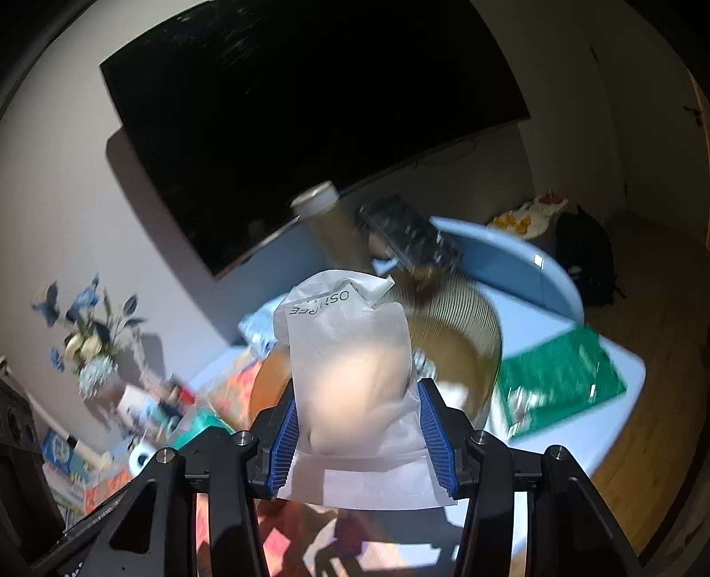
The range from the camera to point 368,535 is 17.5 centimeters.
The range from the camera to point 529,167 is 76.6 centimeters.
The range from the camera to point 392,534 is 17.0 centimeters.
